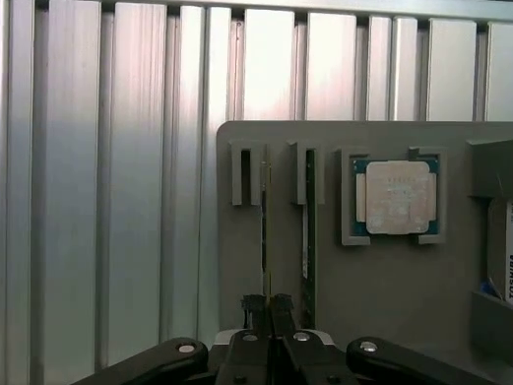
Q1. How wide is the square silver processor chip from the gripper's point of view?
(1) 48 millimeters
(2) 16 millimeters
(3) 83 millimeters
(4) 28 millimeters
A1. (1) 48 millimeters

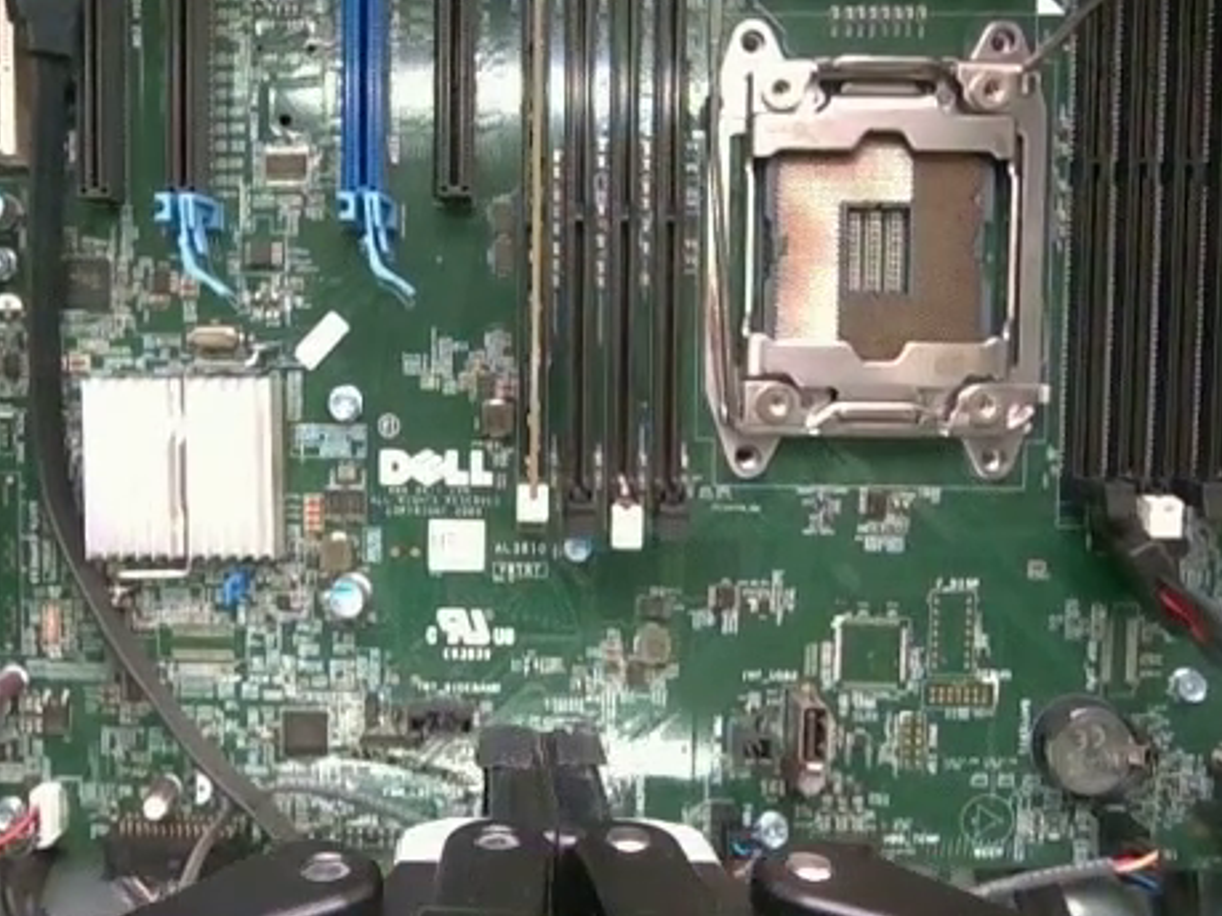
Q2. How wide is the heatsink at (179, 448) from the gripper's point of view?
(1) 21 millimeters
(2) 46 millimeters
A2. (2) 46 millimeters

